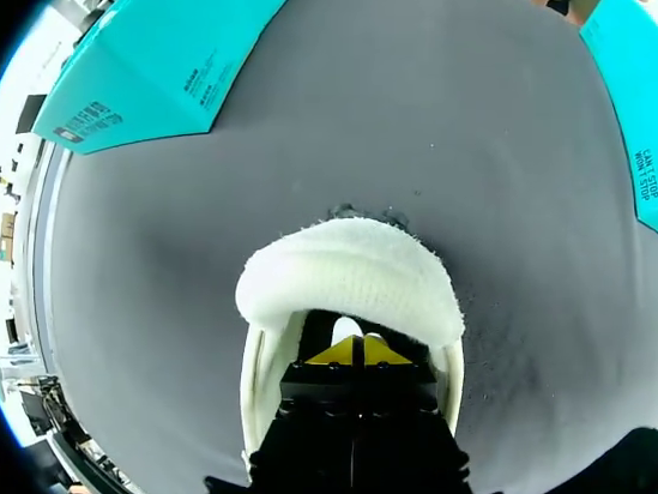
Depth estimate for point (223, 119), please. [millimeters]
182 mm
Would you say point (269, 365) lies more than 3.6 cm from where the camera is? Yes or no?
yes
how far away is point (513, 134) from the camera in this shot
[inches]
5.2 in
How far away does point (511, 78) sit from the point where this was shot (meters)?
0.134 m
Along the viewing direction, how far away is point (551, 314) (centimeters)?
11.9 cm
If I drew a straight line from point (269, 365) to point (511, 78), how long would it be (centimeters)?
25.6 cm
